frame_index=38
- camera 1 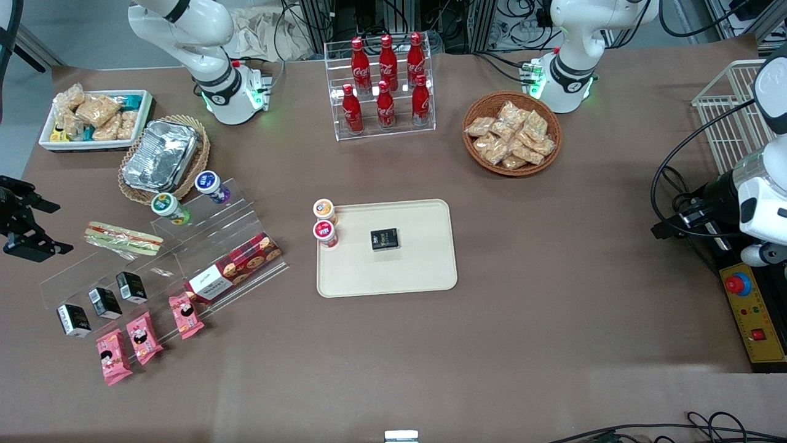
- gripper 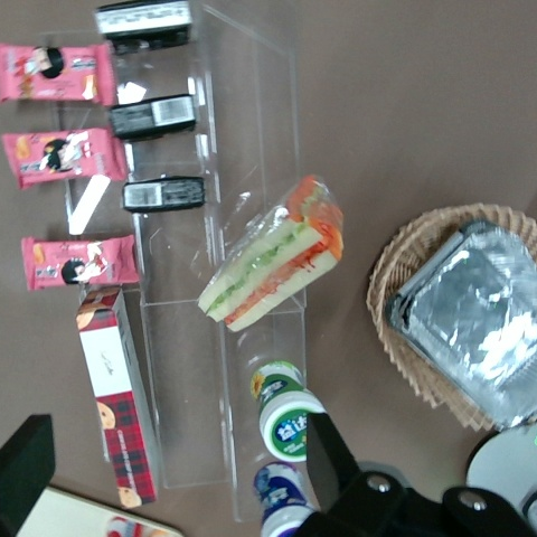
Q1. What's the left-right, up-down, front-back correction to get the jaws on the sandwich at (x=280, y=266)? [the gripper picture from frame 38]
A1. Go 58 mm to the right, 35 mm up and 158 mm forward.

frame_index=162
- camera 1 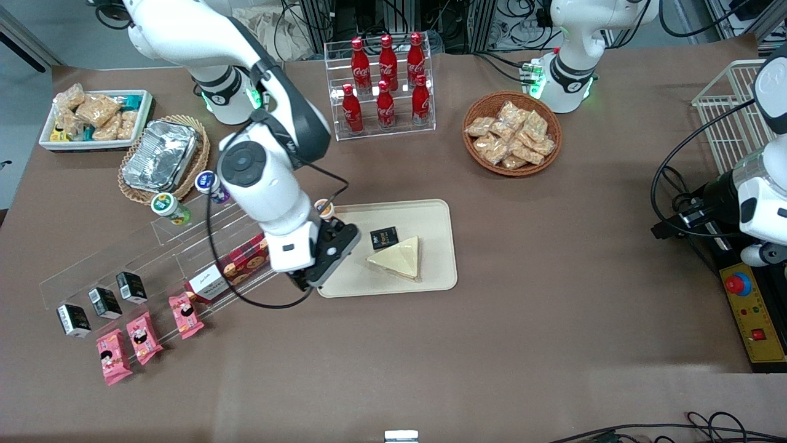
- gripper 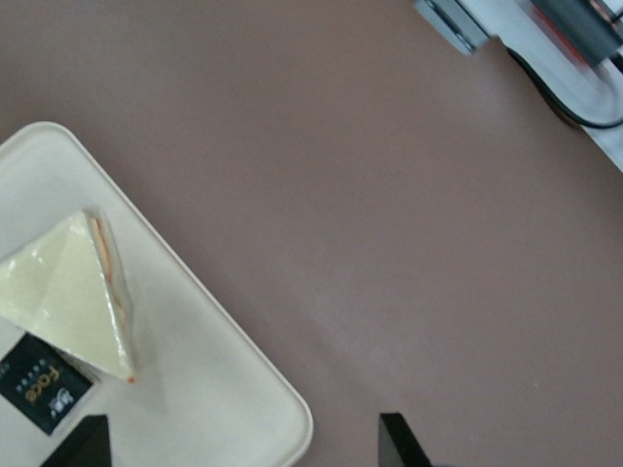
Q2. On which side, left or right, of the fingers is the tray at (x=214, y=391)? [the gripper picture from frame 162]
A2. Left, I think.

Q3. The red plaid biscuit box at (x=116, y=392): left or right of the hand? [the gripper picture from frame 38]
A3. Pretty sure it's left.

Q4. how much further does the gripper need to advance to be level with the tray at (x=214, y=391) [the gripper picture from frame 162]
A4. Approx. 237 mm.

